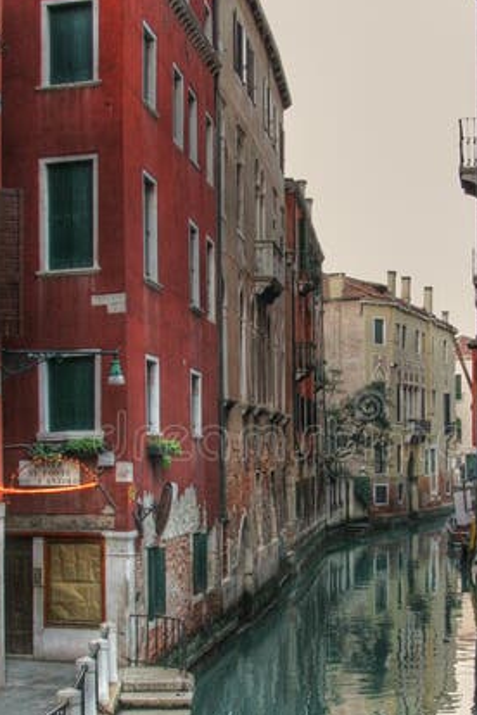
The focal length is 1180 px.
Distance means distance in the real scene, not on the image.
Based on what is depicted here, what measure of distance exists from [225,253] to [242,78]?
527cm

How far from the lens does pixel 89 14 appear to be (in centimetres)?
1792

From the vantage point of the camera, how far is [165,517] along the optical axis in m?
18.6

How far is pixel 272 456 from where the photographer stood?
103 ft

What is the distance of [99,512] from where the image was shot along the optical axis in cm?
1691

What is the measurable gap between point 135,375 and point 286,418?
55.3 feet

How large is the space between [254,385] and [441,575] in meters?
11.2

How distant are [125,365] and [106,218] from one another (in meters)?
2.18

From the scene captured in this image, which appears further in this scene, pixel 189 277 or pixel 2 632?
pixel 189 277

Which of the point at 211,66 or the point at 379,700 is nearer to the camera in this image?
the point at 379,700

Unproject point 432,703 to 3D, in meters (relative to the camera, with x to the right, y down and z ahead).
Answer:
(3.13, 5.57, 18.51)

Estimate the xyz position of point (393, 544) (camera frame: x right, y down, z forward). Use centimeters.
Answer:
(631, 766, 4741)

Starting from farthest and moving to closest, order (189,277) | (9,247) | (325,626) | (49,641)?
(325,626) > (189,277) > (49,641) > (9,247)

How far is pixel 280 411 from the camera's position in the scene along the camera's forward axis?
32.7 metres

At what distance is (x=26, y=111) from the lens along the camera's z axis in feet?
59.1

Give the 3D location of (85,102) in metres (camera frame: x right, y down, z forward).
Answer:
(-2.26, -3.77, 17.80)

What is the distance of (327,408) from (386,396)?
3.24 metres

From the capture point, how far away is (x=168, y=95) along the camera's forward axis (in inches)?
801

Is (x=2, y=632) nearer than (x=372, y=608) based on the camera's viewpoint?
Yes

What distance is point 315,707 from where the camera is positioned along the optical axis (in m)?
18.5

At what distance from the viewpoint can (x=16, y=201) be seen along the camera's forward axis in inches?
544

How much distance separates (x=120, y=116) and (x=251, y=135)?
472 inches

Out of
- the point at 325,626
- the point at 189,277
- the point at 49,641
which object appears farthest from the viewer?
the point at 325,626
